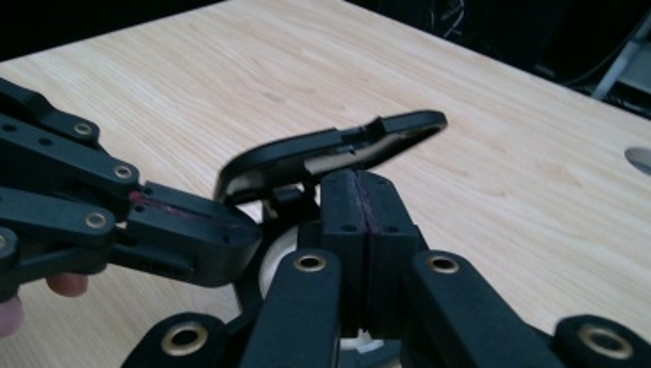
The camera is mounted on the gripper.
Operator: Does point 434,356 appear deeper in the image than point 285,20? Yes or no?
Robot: No.
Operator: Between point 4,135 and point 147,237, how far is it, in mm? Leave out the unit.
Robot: 54
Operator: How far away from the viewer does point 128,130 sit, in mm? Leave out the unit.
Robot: 332
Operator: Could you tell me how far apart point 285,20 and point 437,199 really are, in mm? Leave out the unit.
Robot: 356
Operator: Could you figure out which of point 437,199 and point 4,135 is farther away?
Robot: point 437,199
